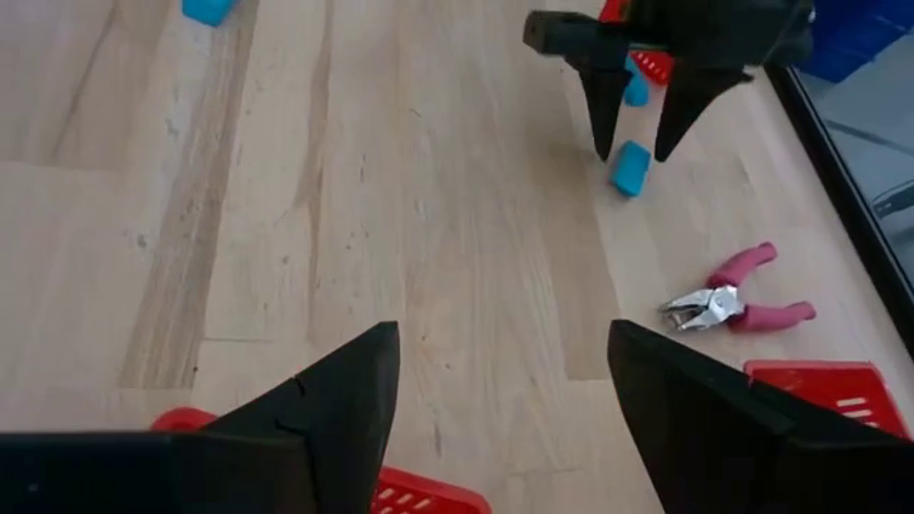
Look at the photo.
The along-axis distance from the fingertips to the eraser at pixel (630, 167) works out to 0.252m.
To be in line with the eraser at pixel (630, 167), the fingertips should slide 0.117m to the right.
